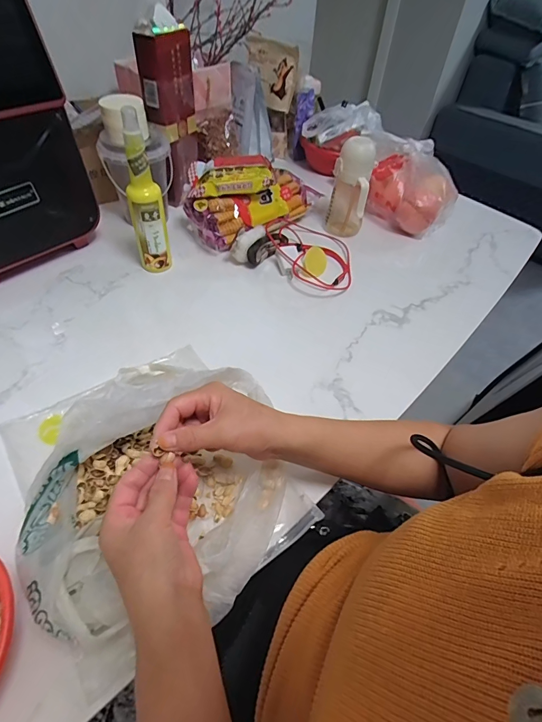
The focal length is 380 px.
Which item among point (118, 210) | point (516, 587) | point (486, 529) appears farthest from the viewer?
point (118, 210)

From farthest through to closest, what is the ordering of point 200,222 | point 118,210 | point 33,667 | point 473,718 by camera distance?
point 118,210
point 200,222
point 33,667
point 473,718

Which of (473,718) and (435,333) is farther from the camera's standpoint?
(435,333)

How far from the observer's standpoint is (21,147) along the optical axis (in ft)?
1.791

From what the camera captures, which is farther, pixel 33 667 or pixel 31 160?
pixel 31 160

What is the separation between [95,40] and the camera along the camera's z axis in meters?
0.725

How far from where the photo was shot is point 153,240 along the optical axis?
619 mm

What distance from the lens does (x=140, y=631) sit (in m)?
0.244

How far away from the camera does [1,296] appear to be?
60.1 cm

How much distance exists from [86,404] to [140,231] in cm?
34.4

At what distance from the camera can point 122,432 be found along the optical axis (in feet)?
1.216

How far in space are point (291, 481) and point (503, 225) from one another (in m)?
0.763

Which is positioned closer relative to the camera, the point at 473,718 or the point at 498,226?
the point at 473,718

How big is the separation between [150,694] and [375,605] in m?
0.153

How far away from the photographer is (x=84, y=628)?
0.956ft

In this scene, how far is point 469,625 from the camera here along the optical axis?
0.201 m

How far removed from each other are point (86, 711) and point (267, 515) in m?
0.205

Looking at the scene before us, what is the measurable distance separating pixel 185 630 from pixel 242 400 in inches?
7.04

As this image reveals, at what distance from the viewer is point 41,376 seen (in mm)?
508

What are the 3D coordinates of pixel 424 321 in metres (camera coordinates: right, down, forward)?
(0.254, -0.066, 0.627)

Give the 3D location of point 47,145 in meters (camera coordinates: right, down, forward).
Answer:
(-0.336, -0.323, 0.568)

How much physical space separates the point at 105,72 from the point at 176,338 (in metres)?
0.590

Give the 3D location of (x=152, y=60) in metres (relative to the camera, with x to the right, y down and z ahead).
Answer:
(-0.198, -0.501, 0.631)
